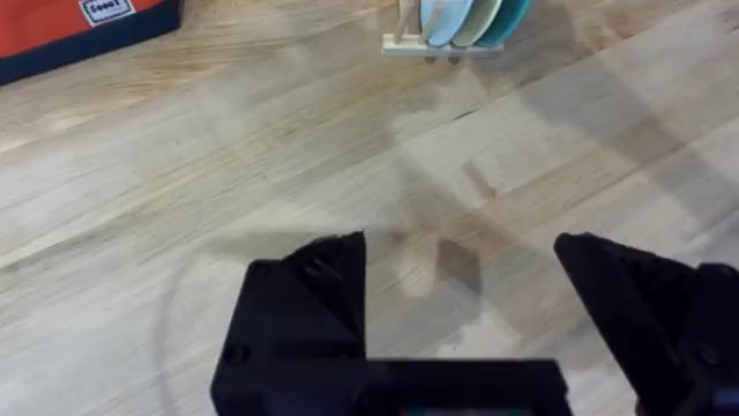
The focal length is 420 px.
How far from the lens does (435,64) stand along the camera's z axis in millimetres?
438

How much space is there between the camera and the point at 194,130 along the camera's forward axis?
1.280 feet

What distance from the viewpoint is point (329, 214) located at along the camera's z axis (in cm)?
39.6

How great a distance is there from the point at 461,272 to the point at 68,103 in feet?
1.287

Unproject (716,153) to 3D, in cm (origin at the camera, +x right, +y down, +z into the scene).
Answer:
(39.3, -6.6, 47.2)

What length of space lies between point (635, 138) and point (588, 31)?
5.13 inches

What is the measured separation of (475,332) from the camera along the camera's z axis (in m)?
0.399

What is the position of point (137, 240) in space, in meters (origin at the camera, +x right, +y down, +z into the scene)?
(-0.199, 0.025, 0.367)

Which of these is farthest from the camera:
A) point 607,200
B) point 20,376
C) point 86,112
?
point 607,200

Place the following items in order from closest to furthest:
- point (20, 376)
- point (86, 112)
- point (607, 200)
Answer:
point (20, 376)
point (86, 112)
point (607, 200)

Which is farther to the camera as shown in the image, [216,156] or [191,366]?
[216,156]

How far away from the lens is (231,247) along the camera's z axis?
0.378m

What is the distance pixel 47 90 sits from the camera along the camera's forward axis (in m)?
0.377

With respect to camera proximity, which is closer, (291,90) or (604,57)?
(291,90)

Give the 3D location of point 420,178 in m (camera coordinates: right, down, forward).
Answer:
(0.054, -0.033, 0.415)

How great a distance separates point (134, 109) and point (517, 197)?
1.238 ft

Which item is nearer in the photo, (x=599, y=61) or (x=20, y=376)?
(x=20, y=376)

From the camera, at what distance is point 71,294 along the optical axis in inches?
13.89

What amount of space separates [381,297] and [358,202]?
0.301 feet

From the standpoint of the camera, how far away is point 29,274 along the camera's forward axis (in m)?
0.351

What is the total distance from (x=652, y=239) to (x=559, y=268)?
0.373 feet

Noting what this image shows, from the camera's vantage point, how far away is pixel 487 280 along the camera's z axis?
40.9cm

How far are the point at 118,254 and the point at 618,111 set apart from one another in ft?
1.712
